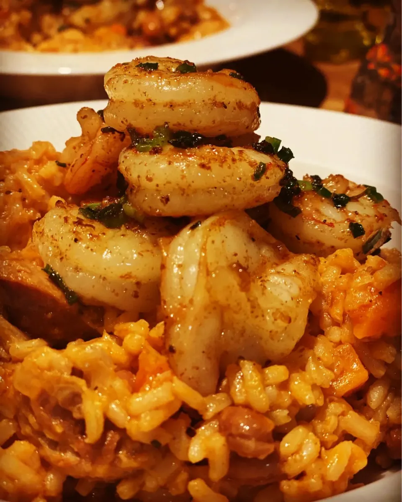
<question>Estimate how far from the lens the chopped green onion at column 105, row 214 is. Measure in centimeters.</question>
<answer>around 24.2 cm</answer>
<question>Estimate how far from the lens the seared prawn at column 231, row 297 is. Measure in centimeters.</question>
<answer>around 21.7 cm</answer>
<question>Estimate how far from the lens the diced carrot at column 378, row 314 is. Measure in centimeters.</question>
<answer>around 23.8 cm</answer>
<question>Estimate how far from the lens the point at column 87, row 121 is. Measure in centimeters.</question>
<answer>around 26.9 cm</answer>
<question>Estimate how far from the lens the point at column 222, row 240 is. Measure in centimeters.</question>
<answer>around 22.2 cm</answer>
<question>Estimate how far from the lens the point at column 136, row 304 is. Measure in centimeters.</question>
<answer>around 23.6 cm</answer>
